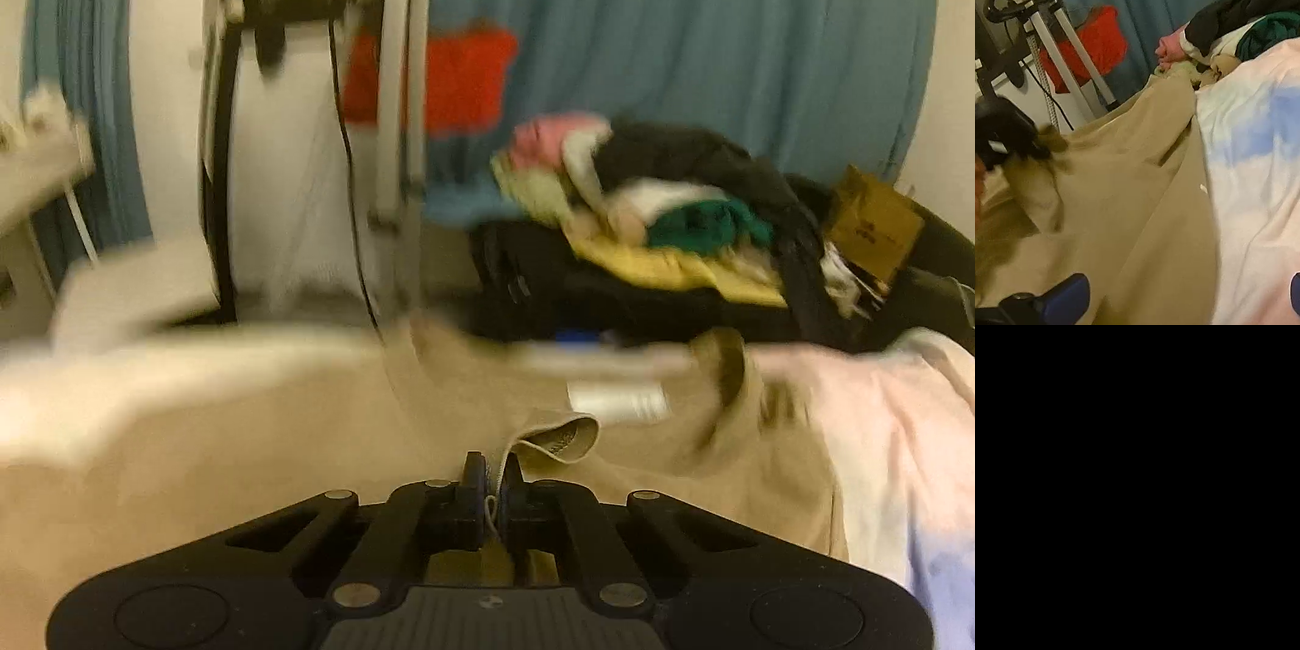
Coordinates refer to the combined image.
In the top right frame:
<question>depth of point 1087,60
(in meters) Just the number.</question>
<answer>1.087</answer>
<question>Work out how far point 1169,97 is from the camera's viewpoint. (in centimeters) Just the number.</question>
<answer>36.6</answer>
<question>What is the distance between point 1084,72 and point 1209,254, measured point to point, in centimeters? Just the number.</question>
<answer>103.4</answer>
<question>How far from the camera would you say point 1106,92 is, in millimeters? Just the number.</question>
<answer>1152</answer>
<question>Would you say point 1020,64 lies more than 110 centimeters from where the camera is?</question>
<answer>Yes.</answer>
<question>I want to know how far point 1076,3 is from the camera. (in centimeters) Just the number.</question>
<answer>130.4</answer>
